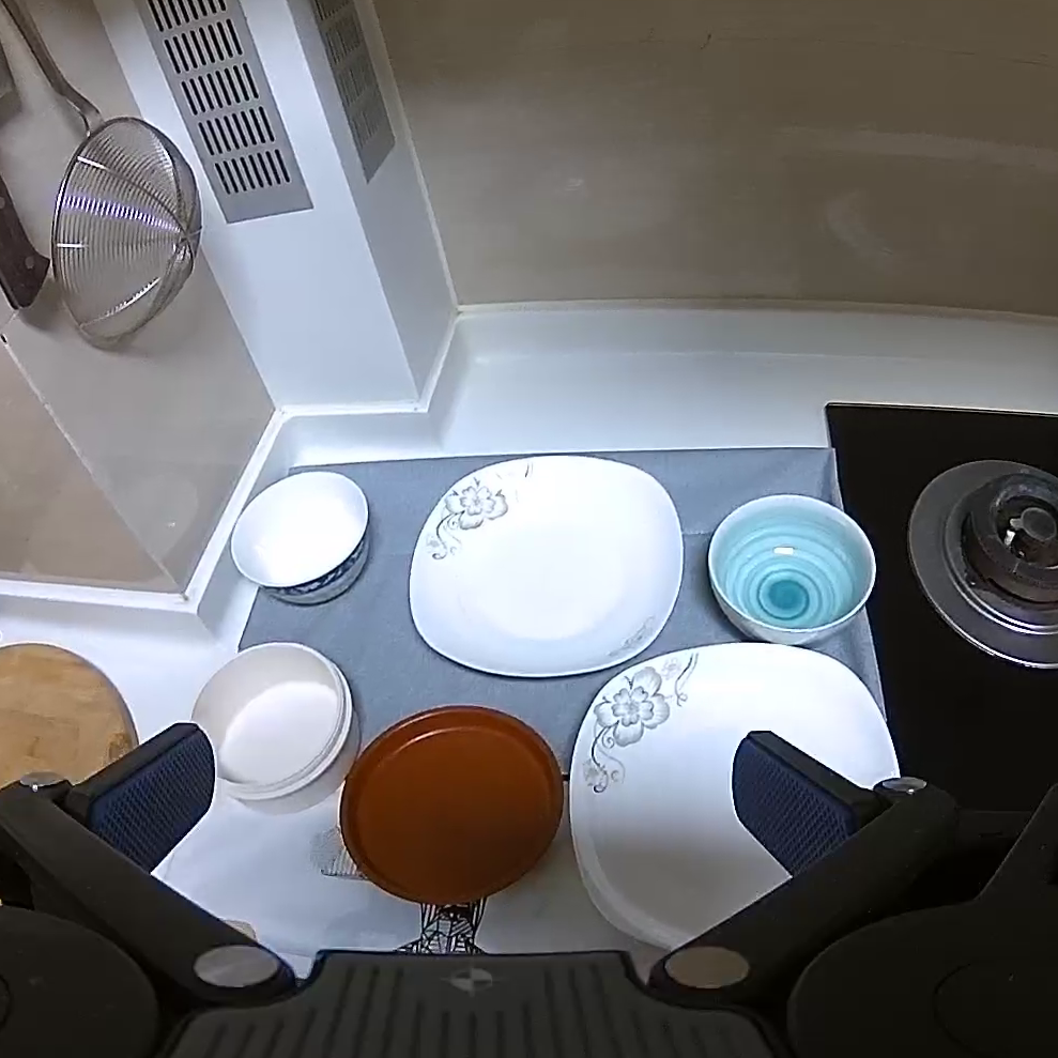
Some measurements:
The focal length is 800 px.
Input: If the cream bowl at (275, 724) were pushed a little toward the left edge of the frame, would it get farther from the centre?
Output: yes
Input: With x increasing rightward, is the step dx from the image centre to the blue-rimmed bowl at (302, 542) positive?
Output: no
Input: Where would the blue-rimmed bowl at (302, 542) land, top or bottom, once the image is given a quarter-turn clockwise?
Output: top
